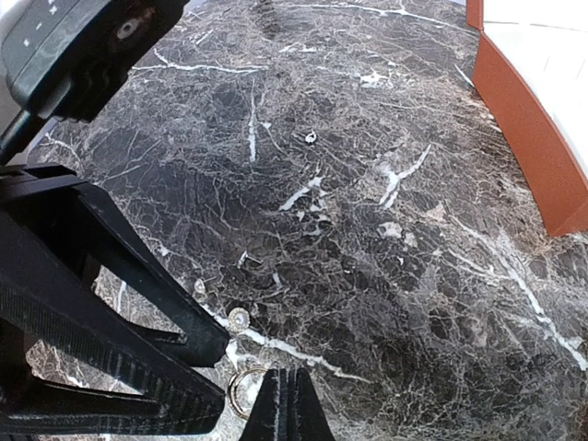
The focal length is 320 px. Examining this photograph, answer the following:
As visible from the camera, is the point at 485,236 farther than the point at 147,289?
Yes

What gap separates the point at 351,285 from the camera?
19.3 centimetres

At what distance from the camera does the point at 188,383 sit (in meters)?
0.07

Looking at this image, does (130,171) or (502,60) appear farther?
(130,171)

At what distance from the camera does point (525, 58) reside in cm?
18.5

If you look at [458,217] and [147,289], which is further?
[458,217]

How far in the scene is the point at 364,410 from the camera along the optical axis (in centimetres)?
15.6

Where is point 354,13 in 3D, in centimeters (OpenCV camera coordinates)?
(8.1, -27.2, 34.9)

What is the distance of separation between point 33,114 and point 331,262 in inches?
7.04

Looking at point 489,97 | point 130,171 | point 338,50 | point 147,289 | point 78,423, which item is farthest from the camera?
point 338,50

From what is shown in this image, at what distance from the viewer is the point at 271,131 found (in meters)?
0.27

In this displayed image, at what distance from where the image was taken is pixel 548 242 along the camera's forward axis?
175mm

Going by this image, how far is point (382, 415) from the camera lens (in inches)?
6.00

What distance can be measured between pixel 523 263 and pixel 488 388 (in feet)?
0.28

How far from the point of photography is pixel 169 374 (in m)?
0.07

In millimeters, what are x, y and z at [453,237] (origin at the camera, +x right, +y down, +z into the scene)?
(107, 12, 193)

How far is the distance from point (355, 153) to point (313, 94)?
0.274 feet

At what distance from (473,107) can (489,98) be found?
0.060ft

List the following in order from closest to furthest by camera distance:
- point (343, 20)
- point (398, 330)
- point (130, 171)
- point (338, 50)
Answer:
1. point (398, 330)
2. point (130, 171)
3. point (338, 50)
4. point (343, 20)

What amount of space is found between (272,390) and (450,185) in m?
0.19

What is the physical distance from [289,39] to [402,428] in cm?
39.6

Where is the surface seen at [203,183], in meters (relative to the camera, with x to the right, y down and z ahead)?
(-0.076, -0.031, 0.255)

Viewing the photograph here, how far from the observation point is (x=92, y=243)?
93mm
